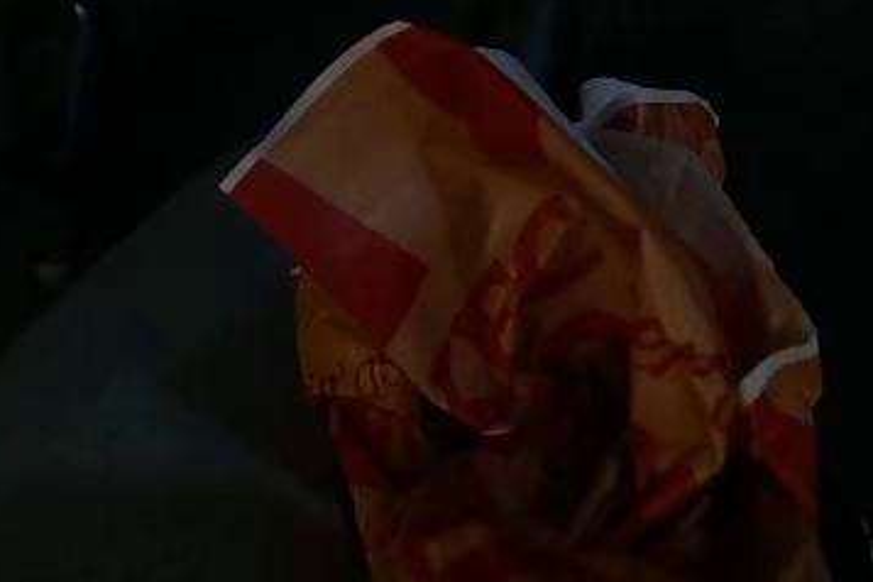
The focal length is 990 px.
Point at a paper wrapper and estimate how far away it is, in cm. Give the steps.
Pixel: (558, 355)
Edge pixels: (352, 492), (813, 335)
Apparent span = √((813 − 352)² + (492 − 335)²) = 487 px
True span ≈ 3.8 cm
Distance from the camera = focal length × true span / apparent span = 990 × 3.8 / 487 = 7.7 cm
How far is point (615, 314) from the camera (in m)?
0.072
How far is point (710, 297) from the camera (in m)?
0.073
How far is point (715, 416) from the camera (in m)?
0.070
